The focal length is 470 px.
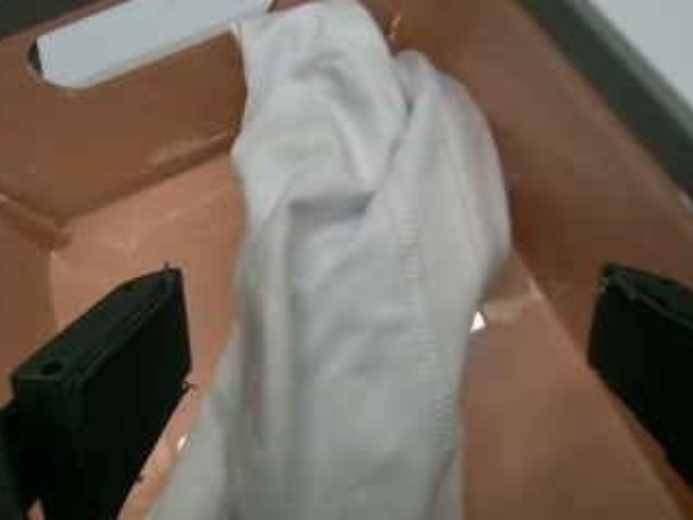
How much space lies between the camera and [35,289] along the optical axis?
0.182 meters

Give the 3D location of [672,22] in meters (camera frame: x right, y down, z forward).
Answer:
(0.147, -0.107, 0.212)

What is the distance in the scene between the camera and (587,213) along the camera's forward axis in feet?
0.420

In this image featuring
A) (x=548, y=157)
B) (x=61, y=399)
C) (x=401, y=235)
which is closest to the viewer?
(x=61, y=399)

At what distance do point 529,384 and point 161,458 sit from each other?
0.130 m

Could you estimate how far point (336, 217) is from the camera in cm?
11.4

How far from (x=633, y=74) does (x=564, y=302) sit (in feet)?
0.262

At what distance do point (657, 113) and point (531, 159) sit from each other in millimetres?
48

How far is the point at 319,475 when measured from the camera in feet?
0.322

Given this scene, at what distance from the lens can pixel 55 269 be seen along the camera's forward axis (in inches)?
7.63

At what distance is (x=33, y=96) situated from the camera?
15.5 centimetres

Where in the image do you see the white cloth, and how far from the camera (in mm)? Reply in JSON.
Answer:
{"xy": [358, 282], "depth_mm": 106}

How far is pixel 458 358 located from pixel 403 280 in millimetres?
22

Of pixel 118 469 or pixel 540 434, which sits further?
pixel 540 434

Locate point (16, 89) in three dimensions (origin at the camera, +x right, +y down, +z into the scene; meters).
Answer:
(-0.108, -0.055, 0.151)

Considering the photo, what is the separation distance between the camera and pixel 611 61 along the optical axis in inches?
4.00

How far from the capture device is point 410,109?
127 mm

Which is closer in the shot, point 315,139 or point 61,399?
point 61,399
